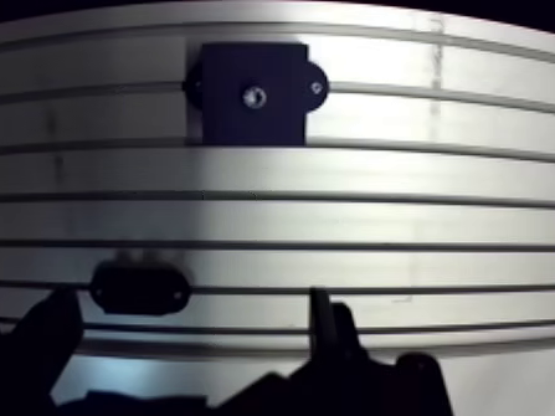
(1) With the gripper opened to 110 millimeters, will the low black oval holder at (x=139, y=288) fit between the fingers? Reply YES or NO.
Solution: YES.
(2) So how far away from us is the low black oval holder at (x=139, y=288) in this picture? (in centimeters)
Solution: 45.4 centimeters.
